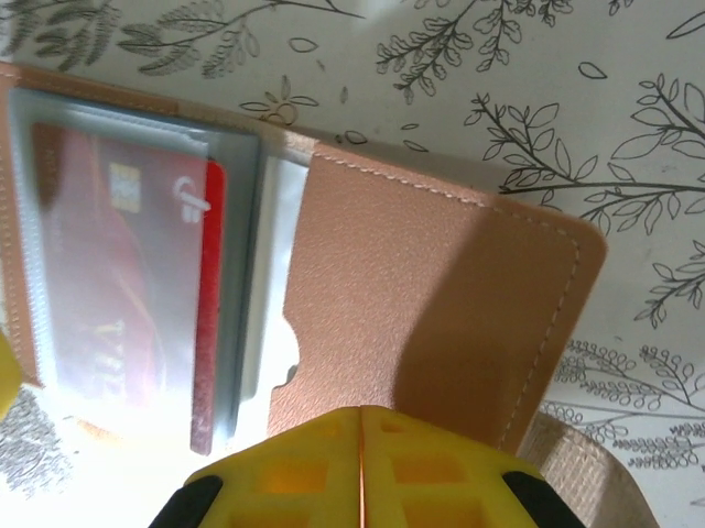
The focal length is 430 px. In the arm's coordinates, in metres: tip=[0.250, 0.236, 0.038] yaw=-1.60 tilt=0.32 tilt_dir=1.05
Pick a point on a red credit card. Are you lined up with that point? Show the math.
Red credit card: pixel (126, 206)
Going straight down, the gripper lands at: (371, 403)
Error right in the image ≈ -0.059 m
Error up in the image ≈ 0.046 m
Image right, in the arm's axes = (cos(yaw), sin(yaw)) = (cos(-1.60), sin(-1.60)) = (-0.029, -1.000)
Image up, in the arm's axes = (-sin(yaw), cos(yaw)) = (1.000, -0.029)
Move = error right × image right + error up × image up = -0.059 × (-0.029, -1.000) + 0.046 × (1.000, -0.029) = (0.048, 0.058) m
Target = tip + move = (0.250, 0.236) + (0.048, 0.058) = (0.298, 0.294) m
Distance to move = √(0.048² + 0.058²) = 0.075 m
Lined up (within 0.02 m)? 0.075 ≥ 0.02, so no
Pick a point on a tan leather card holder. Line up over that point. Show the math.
Tan leather card holder: pixel (436, 294)
Going straight down, the gripper lands at: (371, 403)
Error right in the image ≈ 0.014 m
Error up in the image ≈ 0.028 m
Image right, in the arm's axes = (cos(yaw), sin(yaw)) = (cos(-1.60), sin(-1.60)) = (-0.029, -1.000)
Image up, in the arm's axes = (-sin(yaw), cos(yaw)) = (1.000, -0.029)
Move = error right × image right + error up × image up = 0.014 × (-0.029, -1.000) + 0.028 × (1.000, -0.029) = (0.028, -0.015) m
Target = tip + move = (0.250, 0.236) + (0.028, -0.015) = (0.278, 0.221) m
Distance to move = √(0.028² + (-0.015)²) = 0.032 m
Already lined up (within 0.02 m)? 0.032 ≥ 0.02, so no
